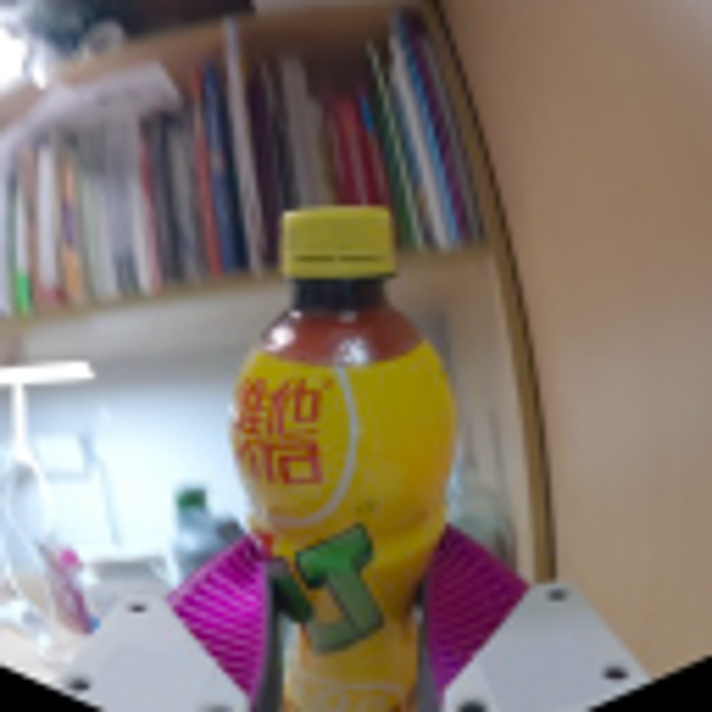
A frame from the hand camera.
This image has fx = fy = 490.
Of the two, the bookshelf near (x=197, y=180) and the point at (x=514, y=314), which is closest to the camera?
the point at (x=514, y=314)
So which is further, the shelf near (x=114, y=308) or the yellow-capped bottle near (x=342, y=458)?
the shelf
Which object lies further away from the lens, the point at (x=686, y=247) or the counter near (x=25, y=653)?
the counter near (x=25, y=653)
